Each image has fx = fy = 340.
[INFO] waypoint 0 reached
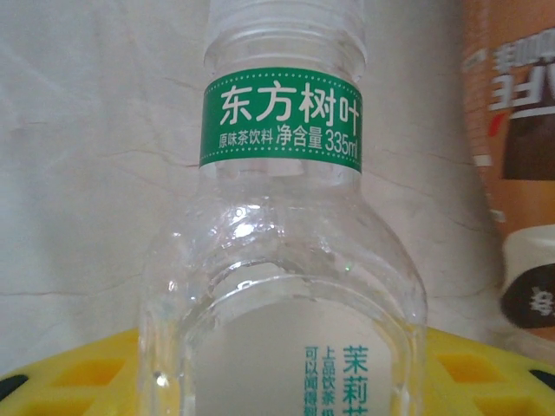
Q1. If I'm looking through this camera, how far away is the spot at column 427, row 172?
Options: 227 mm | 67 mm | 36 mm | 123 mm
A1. 123 mm

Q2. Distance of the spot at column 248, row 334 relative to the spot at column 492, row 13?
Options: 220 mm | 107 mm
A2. 107 mm

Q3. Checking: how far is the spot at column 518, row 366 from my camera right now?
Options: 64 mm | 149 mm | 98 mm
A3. 64 mm

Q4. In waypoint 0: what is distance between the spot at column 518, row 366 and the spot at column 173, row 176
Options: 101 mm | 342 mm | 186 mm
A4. 101 mm

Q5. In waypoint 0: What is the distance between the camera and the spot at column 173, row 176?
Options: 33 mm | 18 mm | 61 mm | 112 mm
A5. 112 mm

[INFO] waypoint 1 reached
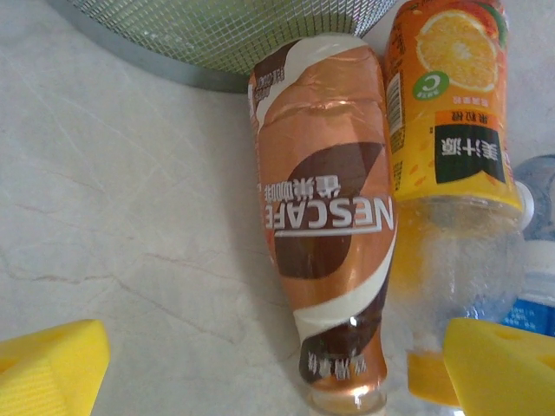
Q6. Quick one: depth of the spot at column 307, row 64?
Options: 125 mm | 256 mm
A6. 125 mm

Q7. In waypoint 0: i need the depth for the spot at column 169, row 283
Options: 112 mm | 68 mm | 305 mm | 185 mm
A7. 68 mm

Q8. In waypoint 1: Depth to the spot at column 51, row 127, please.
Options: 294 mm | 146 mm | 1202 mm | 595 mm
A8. 146 mm

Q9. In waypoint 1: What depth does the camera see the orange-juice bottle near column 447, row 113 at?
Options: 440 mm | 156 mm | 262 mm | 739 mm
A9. 156 mm

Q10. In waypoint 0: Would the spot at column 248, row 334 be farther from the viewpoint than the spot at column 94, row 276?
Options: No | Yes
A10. No

